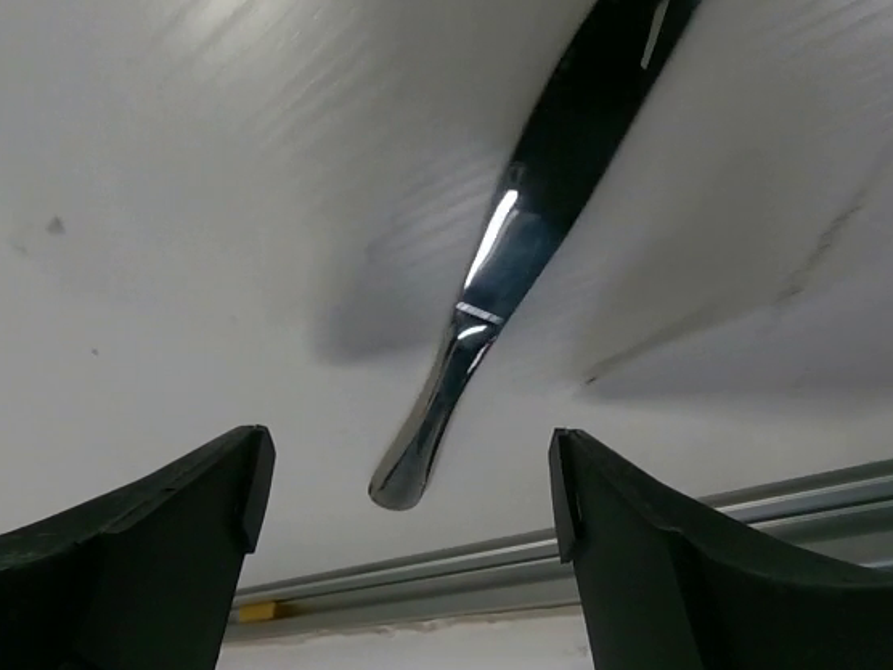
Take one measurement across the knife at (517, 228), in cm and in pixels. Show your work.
True size ~ 1.5 cm
Opposite edges: (489, 212), (556, 250)
Apparent size = sqrt((556 - 489)**2 + (250 - 212)**2) = 77 px
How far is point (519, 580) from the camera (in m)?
0.25
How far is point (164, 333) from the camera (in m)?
0.17
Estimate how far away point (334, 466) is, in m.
0.21
